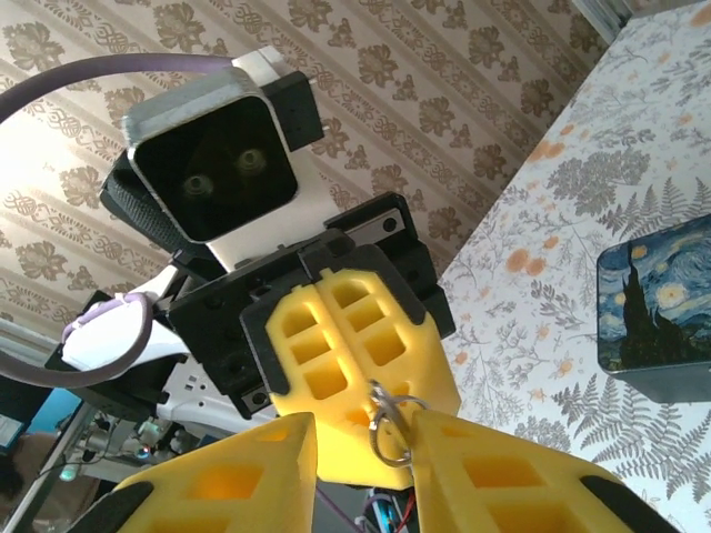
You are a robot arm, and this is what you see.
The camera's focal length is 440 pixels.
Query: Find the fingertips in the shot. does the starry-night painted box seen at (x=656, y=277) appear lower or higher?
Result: higher
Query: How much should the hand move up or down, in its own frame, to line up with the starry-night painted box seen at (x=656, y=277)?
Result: 0.094 m down
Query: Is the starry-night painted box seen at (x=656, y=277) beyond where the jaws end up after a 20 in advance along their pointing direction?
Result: no
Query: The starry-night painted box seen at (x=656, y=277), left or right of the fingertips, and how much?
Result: 0.248 m to the right
